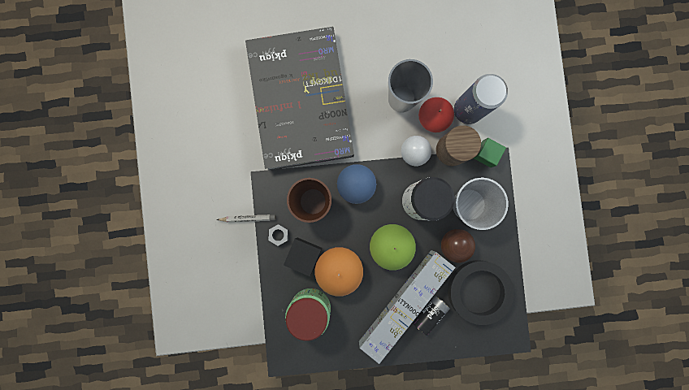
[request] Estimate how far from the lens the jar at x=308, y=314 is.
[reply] Its depth is about 74.3 cm.
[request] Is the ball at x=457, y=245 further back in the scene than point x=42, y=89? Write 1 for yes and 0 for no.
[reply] 0
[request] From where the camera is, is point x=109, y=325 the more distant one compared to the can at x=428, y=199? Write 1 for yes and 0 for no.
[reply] 1
